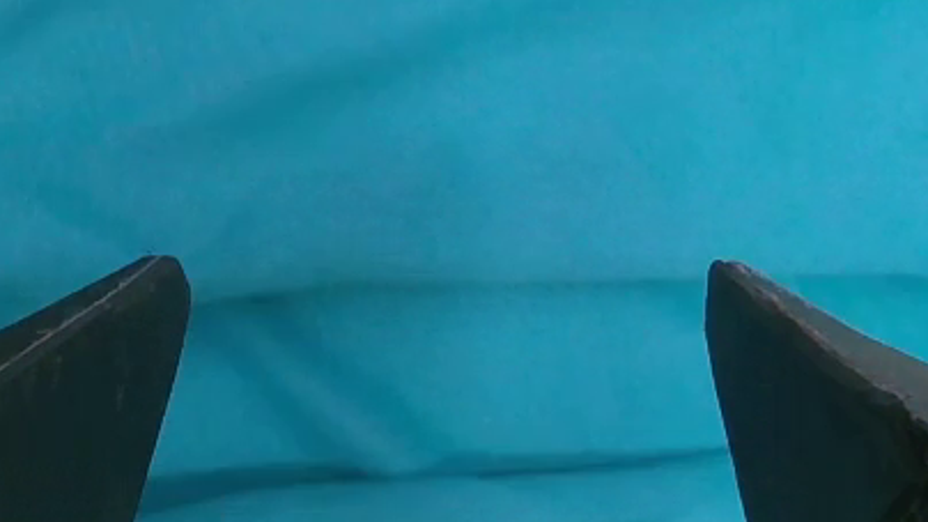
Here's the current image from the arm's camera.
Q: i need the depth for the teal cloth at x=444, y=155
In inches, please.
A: 9.1 inches.
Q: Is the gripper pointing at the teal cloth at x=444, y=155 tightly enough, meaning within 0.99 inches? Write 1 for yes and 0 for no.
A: 0
